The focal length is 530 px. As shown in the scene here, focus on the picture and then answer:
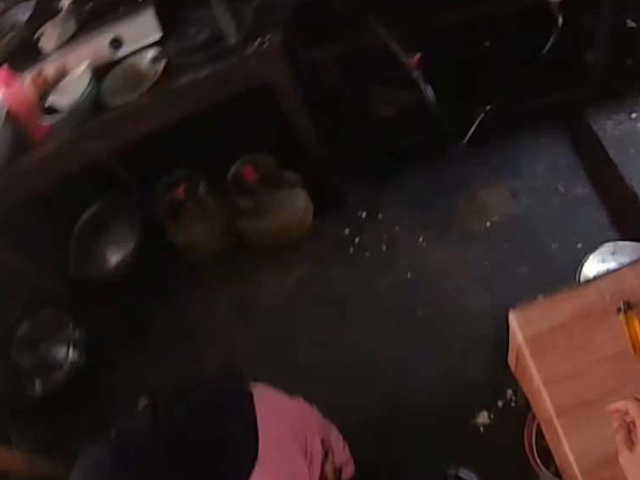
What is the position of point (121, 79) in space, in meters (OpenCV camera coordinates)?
(-0.541, -0.418, 1.297)

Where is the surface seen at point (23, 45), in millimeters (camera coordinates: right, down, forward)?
(-989, -612, 1437)

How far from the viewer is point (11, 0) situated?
1607 millimetres

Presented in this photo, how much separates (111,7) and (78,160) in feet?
1.76

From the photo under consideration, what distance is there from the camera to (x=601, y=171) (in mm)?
1673

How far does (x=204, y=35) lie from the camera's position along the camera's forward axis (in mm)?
1284

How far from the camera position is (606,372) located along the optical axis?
0.61 m

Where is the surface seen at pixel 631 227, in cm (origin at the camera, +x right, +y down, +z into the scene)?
(101.3, -3.9, 150.9)

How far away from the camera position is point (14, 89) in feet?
4.24

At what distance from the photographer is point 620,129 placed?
171.8 centimetres

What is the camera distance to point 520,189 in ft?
5.78

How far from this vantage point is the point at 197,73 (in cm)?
132.1

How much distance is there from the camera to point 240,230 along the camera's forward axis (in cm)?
179.3
